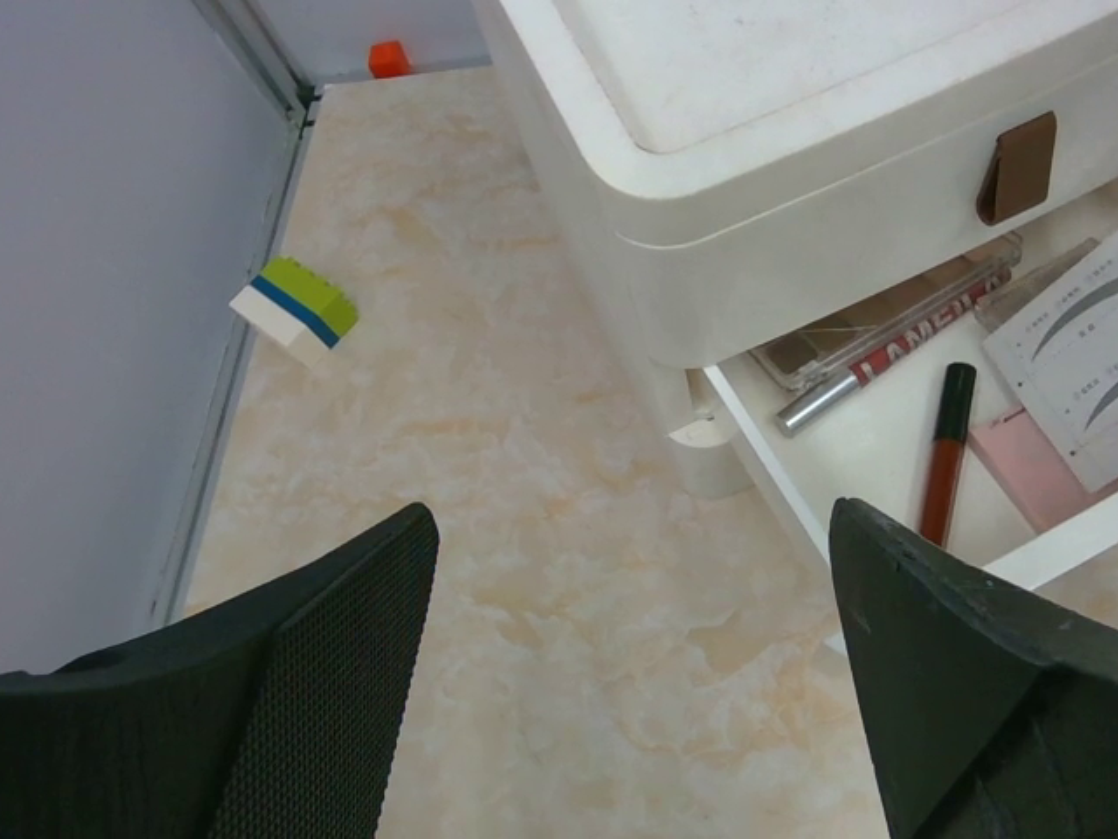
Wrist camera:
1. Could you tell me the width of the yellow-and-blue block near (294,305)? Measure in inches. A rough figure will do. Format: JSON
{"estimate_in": 2}
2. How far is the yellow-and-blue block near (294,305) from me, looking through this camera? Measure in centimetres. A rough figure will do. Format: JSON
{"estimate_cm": 50}
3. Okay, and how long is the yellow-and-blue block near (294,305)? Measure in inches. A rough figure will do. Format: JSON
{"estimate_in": 3}
